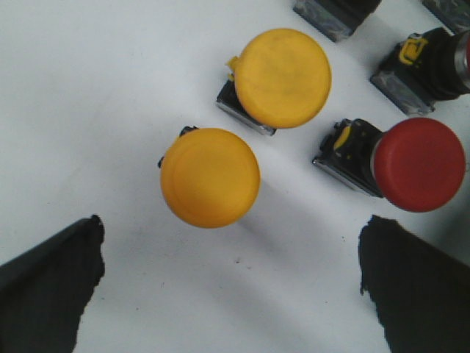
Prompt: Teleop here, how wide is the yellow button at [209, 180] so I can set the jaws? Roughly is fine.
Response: 4 cm

